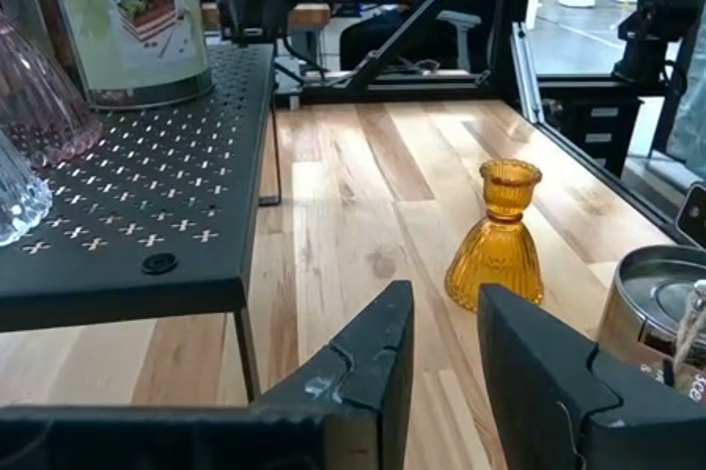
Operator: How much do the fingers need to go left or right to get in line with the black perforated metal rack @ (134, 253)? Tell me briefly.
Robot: Should be 3.6 in to the left.
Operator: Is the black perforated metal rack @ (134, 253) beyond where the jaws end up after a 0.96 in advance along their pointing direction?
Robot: yes
